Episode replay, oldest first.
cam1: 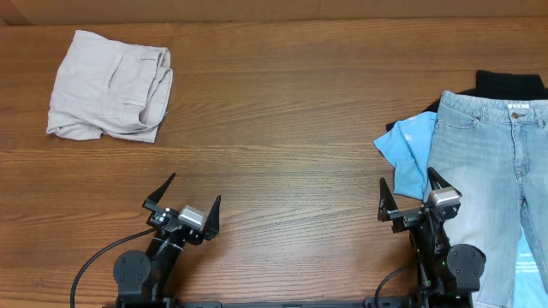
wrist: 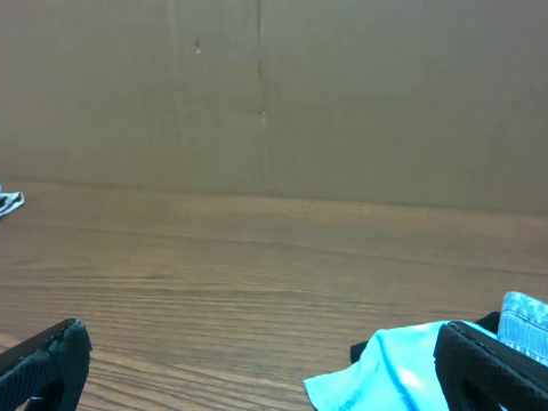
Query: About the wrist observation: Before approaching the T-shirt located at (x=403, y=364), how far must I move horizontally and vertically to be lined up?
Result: Right: 10.9 centimeters, down: 16.0 centimeters
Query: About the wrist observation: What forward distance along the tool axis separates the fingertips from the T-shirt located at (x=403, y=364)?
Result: 13.6 centimeters
